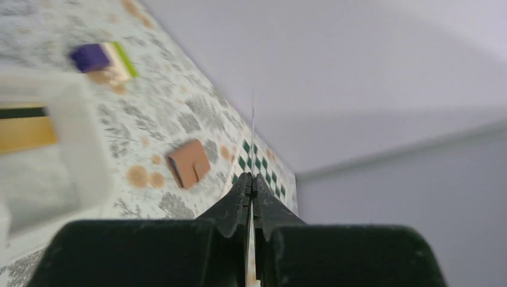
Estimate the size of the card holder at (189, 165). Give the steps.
True size ≈ 7.9 cm
Edge pixels: (180, 147), (198, 181)
Size in pixels = √((198 - 180)² + (181 - 147)²) = 38 px
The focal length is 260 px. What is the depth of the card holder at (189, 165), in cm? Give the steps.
Distance from the camera = focal length · true size / size in pixels = 260 · 7.9 / 38 = 54.1 cm
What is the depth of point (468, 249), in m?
0.740
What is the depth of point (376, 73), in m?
0.682
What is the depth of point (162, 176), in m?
0.473
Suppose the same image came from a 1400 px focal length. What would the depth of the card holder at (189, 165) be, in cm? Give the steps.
Distance from the camera = focal length · true size / size in pixels = 1400 · 7.9 / 38 = 291.1 cm
